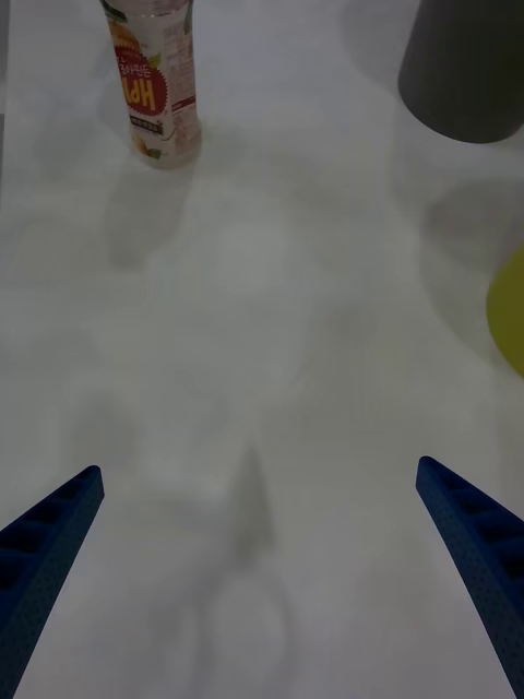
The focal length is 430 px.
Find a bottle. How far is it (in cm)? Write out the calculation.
Position in the image: (154, 93)
Endpoints: (122, 84), (195, 80)
Apparent size = sqrt((195 - 122)**2 + (84 - 80)**2) = 73 px
Actual size ~ 5.9 cm
Depth = focal length * actual size / apparent size = 430 * 5.9 / 73 = 34.8 cm
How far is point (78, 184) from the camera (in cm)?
38.5
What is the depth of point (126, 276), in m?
0.35
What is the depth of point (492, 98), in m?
0.42
